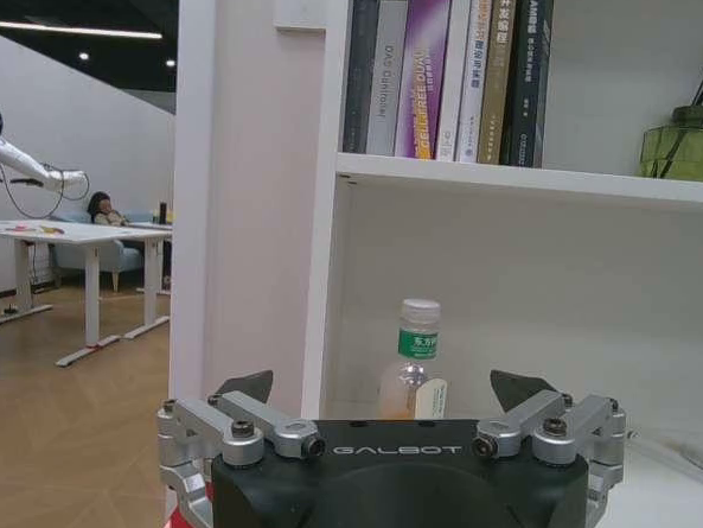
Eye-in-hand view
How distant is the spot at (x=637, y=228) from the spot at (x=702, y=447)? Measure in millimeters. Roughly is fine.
approx 323 mm

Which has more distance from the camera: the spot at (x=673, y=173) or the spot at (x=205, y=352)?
The spot at (x=205, y=352) is further away.

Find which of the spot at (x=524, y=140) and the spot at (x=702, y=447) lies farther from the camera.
The farther one is the spot at (x=702, y=447).

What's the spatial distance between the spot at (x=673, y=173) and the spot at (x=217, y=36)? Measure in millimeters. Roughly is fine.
That's roughly 652 mm.

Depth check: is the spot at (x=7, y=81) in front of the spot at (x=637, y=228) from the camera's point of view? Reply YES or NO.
NO.

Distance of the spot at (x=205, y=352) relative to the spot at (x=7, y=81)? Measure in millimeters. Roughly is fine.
That's roughly 4374 mm.

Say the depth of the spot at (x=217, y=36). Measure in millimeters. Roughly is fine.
I'd estimate 667 mm.

